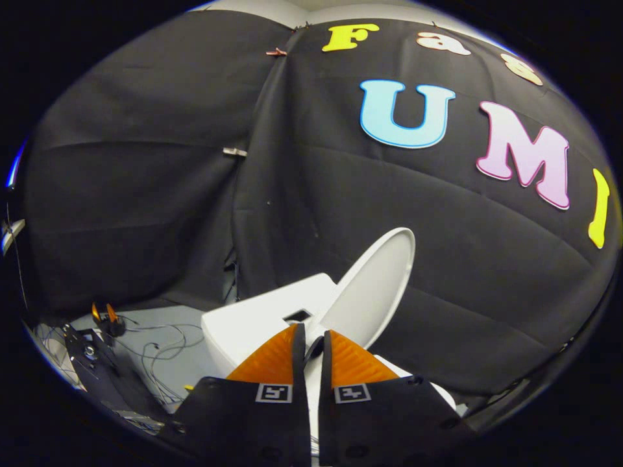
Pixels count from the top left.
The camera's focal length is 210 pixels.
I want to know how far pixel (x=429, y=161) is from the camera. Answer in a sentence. Measured from the camera, pixel (x=429, y=161) is 53.7 cm away.
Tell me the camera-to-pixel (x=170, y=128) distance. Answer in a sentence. Along the camera's viewing axis, pixel (x=170, y=128) is 59.6 cm out.
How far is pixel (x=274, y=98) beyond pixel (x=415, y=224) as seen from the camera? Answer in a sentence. The additional distance from the camera to pixel (x=274, y=98), beyond pixel (x=415, y=224), is 22.0 cm.
